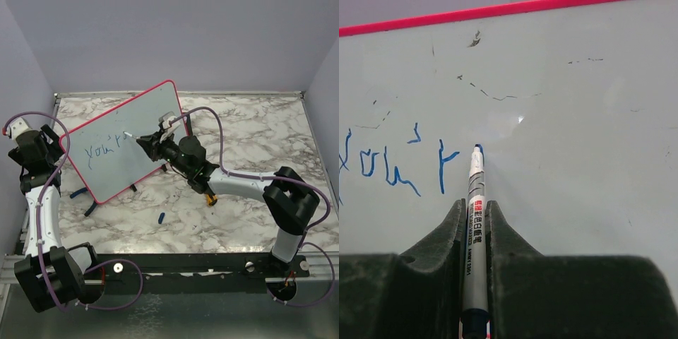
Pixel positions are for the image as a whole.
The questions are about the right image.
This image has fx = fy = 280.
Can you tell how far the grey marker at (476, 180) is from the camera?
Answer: 16.5 cm
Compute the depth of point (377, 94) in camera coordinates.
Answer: 20.8 cm
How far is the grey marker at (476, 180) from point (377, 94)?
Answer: 11.3 cm
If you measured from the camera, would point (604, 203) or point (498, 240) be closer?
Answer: point (498, 240)
